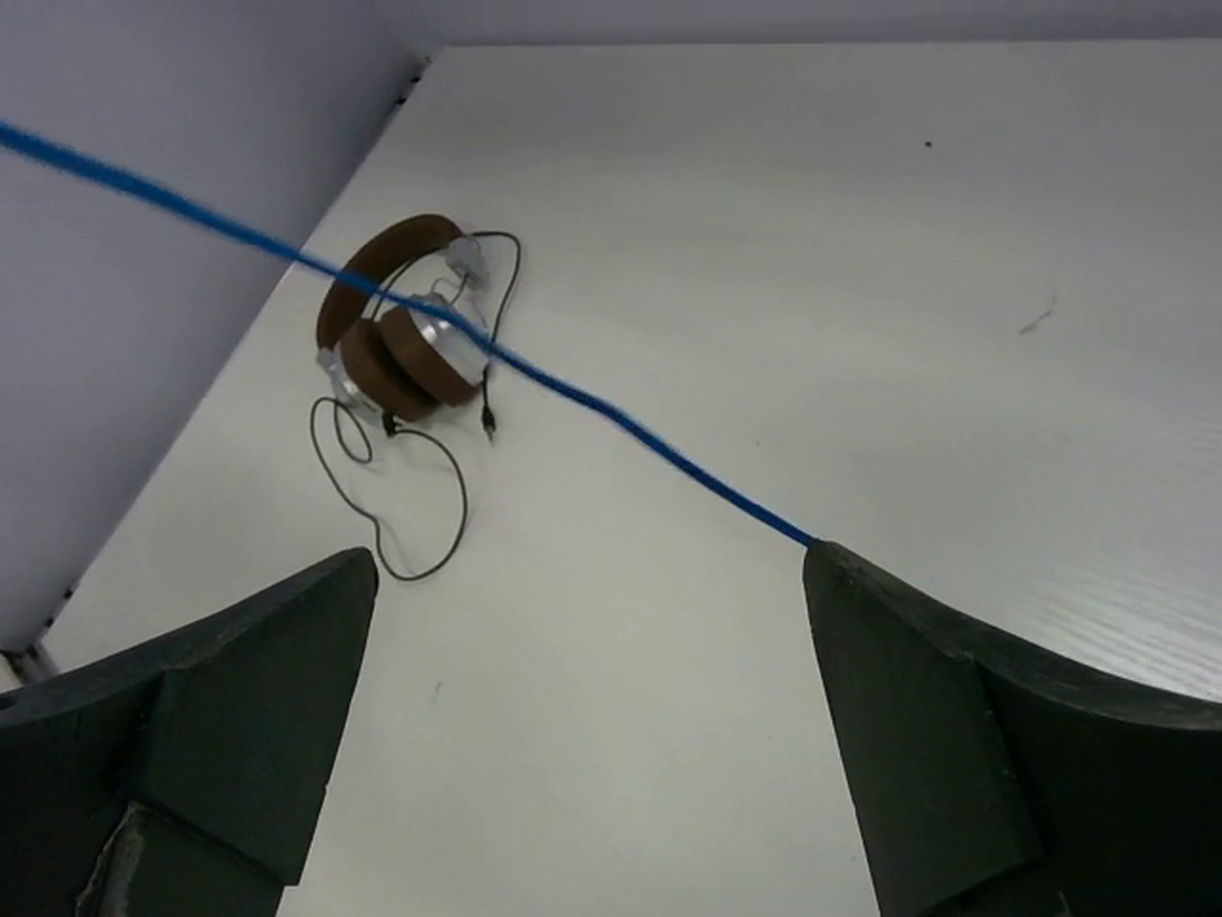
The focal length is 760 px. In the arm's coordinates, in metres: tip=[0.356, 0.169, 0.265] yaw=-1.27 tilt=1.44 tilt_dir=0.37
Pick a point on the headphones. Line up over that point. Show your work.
Headphones: pixel (401, 363)
Spot straight below the gripper: (847, 757)
Offset right in the picture ≈ -0.229 m
Offset up in the picture ≈ 0.251 m
Picture right, in the arm's axes = (cos(yaw), sin(yaw)) = (cos(-1.27), sin(-1.27)) = (0.296, -0.955)
Picture up, in the arm's axes = (-sin(yaw), cos(yaw)) = (0.955, 0.296)
Move = offset right × picture right + offset up × picture up = -0.229 × (0.296, -0.955) + 0.251 × (0.955, 0.296) = (0.172, 0.293) m
New position = tip + move = (0.356, 0.169) + (0.172, 0.293) = (0.528, 0.462) m
Length of the move = √(0.172² + 0.293²) = 0.340 m
Lined up before moving (within 0.02 m)? 0.340 ≥ 0.02, so no
